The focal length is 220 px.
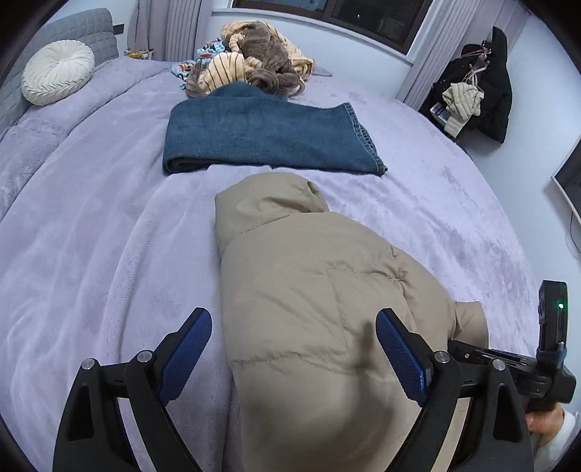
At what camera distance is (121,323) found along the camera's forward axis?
0.16 metres

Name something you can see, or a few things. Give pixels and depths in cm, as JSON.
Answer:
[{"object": "puffy tan coat", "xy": [327, 309], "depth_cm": 12.7}]

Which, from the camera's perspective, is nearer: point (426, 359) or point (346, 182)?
point (426, 359)

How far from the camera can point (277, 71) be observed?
440mm

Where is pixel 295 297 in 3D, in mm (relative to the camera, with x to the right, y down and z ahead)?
(2, 29, 130)

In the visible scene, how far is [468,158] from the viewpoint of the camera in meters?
0.75

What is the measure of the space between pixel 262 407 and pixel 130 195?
295mm

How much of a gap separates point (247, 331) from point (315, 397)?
5.4 cm

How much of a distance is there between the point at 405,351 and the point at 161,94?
2.114ft

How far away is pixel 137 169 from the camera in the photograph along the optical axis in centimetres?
26.8

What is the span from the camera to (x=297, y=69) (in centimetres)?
51.9

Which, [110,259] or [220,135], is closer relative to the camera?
[110,259]

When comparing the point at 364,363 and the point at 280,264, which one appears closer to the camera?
the point at 364,363

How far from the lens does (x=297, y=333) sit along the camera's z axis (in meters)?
0.12

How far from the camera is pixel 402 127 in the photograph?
722 millimetres

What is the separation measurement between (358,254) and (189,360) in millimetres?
125

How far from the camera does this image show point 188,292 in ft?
0.69

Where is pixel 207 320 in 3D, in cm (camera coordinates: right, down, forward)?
(-4.3, 3.7, 10.5)
